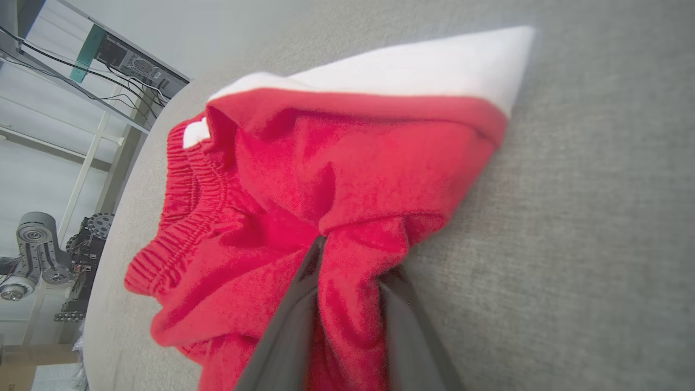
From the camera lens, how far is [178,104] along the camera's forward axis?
1.318 feet

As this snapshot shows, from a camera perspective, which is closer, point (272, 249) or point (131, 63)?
point (272, 249)

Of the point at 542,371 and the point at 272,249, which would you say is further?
the point at 272,249

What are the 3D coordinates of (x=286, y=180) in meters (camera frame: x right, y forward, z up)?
(-0.023, 0.103, 0.014)

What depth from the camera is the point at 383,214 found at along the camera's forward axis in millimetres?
75

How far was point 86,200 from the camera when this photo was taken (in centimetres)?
179.5

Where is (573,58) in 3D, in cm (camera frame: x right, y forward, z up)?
(7.5, 8.4, 5.2)

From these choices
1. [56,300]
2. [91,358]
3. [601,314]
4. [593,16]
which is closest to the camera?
[601,314]

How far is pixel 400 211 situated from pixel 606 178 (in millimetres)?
56

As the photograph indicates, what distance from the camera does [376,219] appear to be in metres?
0.076

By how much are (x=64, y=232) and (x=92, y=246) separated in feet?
2.254

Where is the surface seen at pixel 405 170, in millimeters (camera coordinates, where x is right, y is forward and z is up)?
(16, 75, 13)

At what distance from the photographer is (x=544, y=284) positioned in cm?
7.1

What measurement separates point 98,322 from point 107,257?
0.324 feet

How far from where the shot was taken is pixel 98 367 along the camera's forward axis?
295 millimetres

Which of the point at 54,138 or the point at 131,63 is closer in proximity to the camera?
the point at 131,63

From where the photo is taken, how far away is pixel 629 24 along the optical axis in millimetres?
78

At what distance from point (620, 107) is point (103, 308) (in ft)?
1.615

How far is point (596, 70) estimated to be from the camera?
79 millimetres

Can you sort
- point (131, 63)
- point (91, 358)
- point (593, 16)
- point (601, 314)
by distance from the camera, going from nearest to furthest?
point (601, 314), point (593, 16), point (91, 358), point (131, 63)

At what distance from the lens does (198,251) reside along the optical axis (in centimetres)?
11.5

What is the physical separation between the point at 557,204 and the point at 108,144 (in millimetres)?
2514

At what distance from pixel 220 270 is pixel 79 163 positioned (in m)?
2.456
